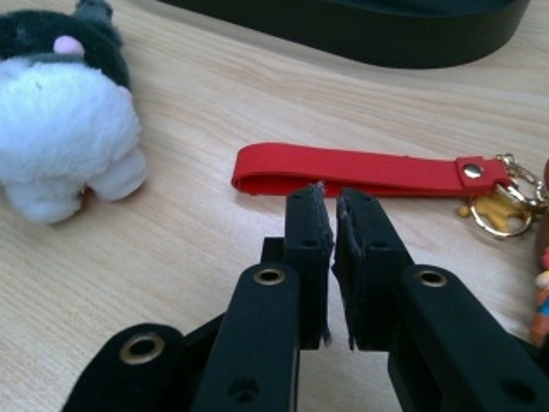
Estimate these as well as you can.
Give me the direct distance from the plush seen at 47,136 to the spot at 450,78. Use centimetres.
Approx. 18.7 centimetres.

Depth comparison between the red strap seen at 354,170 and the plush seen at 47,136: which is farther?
The red strap.

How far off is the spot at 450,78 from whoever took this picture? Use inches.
Approx. 7.6 inches.

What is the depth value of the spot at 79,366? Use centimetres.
Approx. 12.3 centimetres.

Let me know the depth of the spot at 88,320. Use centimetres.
Approx. 13.2 centimetres.

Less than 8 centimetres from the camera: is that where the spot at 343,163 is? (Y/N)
N.

